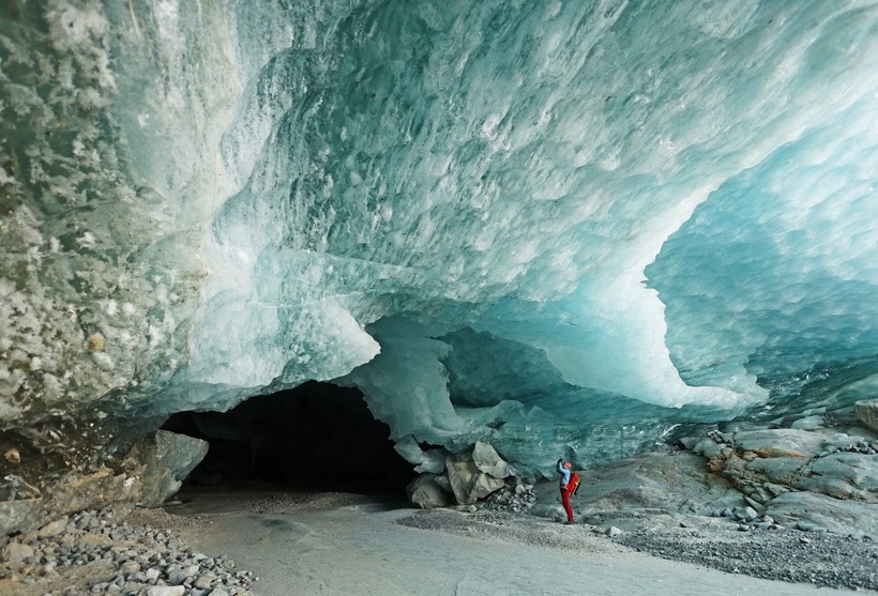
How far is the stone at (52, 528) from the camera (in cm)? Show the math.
Edge pixels: (37, 535), (67, 522)
Real span ≈ 32.1 cm
Apparent span = sqrt((67 - 37)^2 + (535 - 522)^2) = 33 px
Focal length ≈ 510 px
Depth = focal length * real span / apparent span = 510 * 32.1 / 33 = 496.1 cm
